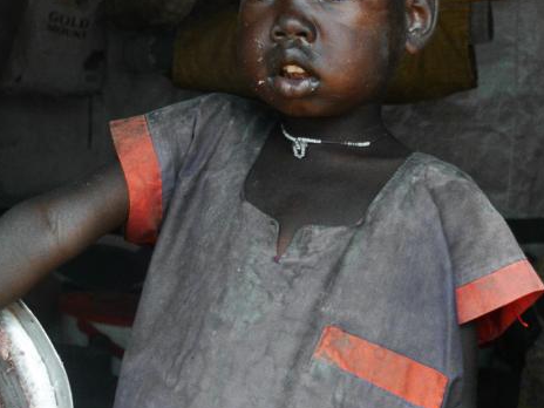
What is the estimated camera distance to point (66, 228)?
145 centimetres

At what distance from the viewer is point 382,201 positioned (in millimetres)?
1481

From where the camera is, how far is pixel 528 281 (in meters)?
1.41

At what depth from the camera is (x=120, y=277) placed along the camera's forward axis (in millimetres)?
4853

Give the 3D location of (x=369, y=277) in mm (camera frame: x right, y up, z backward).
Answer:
(116, -87, -1444)

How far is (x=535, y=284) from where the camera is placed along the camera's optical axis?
1.41 m

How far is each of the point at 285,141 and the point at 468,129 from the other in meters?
3.69

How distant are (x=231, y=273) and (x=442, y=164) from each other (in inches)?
11.5

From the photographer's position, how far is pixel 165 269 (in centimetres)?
153

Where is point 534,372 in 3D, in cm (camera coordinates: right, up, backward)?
(92, -59, -433)

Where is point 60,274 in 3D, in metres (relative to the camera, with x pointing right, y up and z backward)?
(-0.85, -0.28, -4.81)

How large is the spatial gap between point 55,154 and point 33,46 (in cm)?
63

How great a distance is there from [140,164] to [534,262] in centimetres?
328

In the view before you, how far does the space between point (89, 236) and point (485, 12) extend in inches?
133

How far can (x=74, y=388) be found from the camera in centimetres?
433

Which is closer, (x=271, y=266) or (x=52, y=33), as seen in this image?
(x=271, y=266)

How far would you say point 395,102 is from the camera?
4488 mm

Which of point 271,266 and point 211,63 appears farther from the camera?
point 211,63

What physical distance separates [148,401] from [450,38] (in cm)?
286

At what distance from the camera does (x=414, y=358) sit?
1429 millimetres
